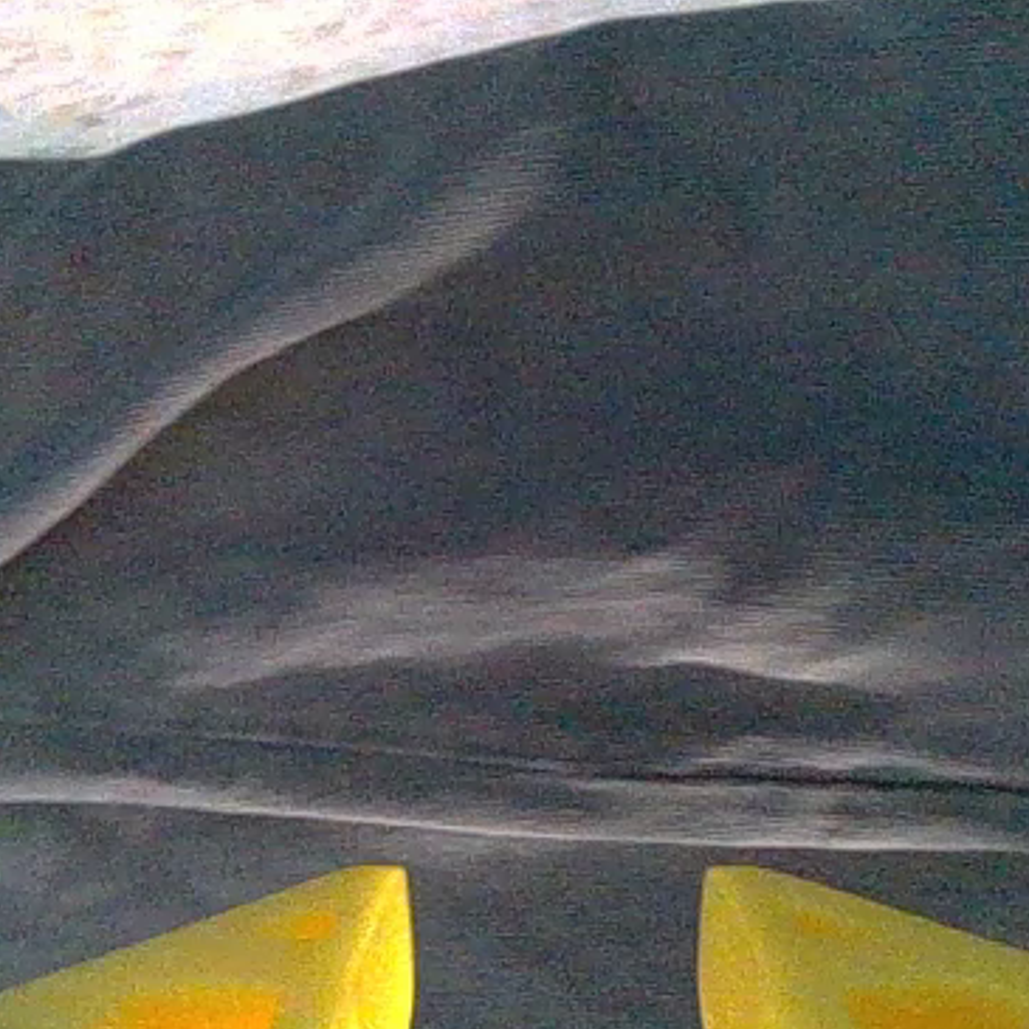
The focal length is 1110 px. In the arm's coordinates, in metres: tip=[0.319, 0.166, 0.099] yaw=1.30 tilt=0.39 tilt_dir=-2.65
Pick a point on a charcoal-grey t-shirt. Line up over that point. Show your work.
Charcoal-grey t-shirt: at (706, 387)
Spot straight below the gripper: (694, 644)
Gap right in the image ≈ 0.000 m
Gap up in the image ≈ 0.038 m
Image right, in the arm's axes = (cos(yaw), sin(yaw)) = (cos(1.30), sin(1.30)) = (0.267, 0.964)
Image up, in the arm's axes = (-sin(yaw), cos(yaw)) = (-0.964, 0.267)
Move = gap right × image right + gap up × image up = 0.000 × (0.267, 0.964) + 0.038 × (-0.964, 0.267) = (-0.037, 0.010) m
Goal = tip + move = (0.319, 0.166) + (-0.037, 0.010) = (0.282, 0.176) m
Distance to move = √((-0.037)² + 0.010²) = 0.038 m
Already lined up (within 0.02 m)? 0.038 ≥ 0.02, so no
